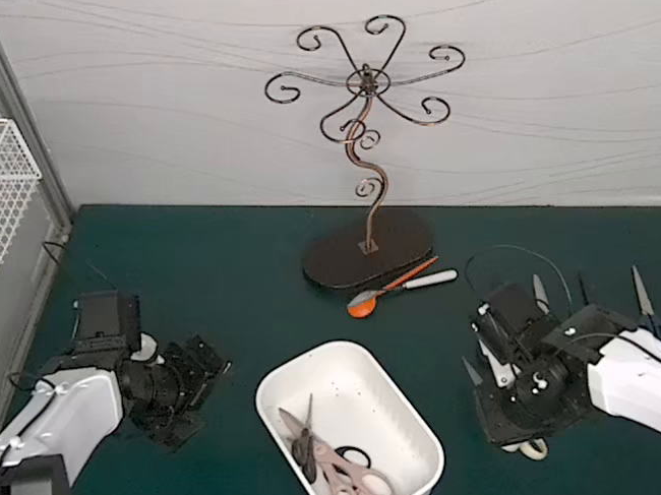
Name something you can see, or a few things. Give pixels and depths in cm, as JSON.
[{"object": "blue handled scissors", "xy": [646, 305], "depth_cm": 111.5}, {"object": "orange spoon", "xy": [361, 305], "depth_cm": 110.8}, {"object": "bronze jewelry tree stand", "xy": [378, 250], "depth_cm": 116.5}]
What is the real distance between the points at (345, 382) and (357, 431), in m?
0.074
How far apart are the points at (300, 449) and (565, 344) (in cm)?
41.5
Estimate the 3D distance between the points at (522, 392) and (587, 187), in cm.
59.7
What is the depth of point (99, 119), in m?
1.119
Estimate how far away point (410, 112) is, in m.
0.892
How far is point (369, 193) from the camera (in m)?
1.075
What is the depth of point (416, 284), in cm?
113.1
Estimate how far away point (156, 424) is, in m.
0.845
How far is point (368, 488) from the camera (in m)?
0.922
